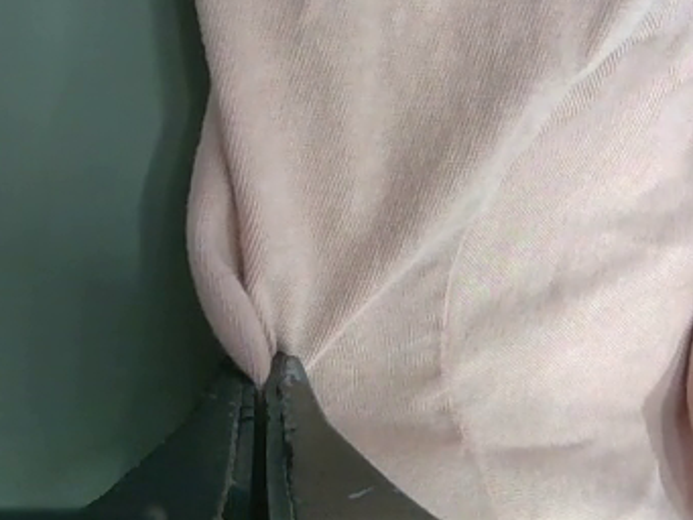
* **camera range to the surface at 570,236:** 188 mm
* **depth of the surface at 628,429:** 210 mm
* **the surface at 273,242 camera depth:** 141 mm
* **front-most of the surface at 401,283, the surface at 677,295:** the surface at 401,283
* **the surface at 177,342 compared to the surface at 462,68, nearer:** the surface at 177,342
